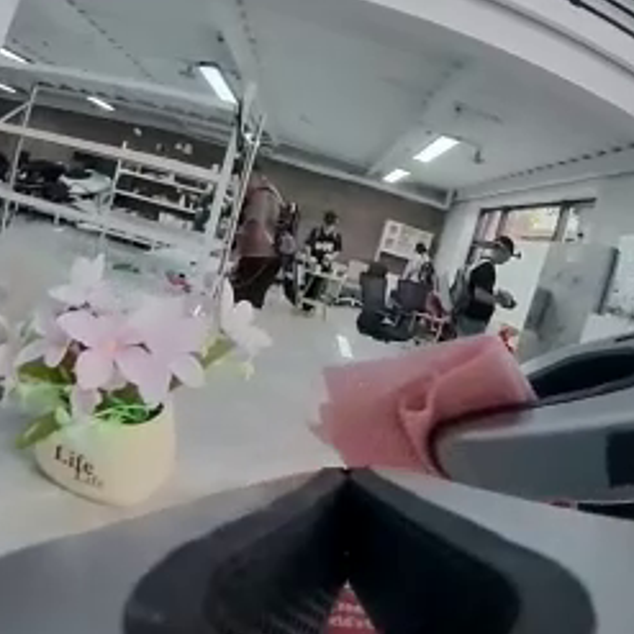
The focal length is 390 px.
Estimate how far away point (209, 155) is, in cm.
465.0
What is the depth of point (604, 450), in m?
0.10
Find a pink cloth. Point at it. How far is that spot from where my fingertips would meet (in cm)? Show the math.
Where the fingertips would meet: at (361, 458), depth ≈ 11.0 cm
Pink cloth: at (381, 414), depth ≈ 14.1 cm
Ahead = object depth − fingertip depth = 14.1 − 11.0 = 3.1 cm
Right of the fingertips ≈ 0.9 cm
Down from the fingertips ≈ -0.3 cm
Total distance = √(ahead² + right² + down²) = √(3.1² + 0.9² + (-0.3)²) = 3.2 cm
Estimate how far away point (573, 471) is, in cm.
10.3
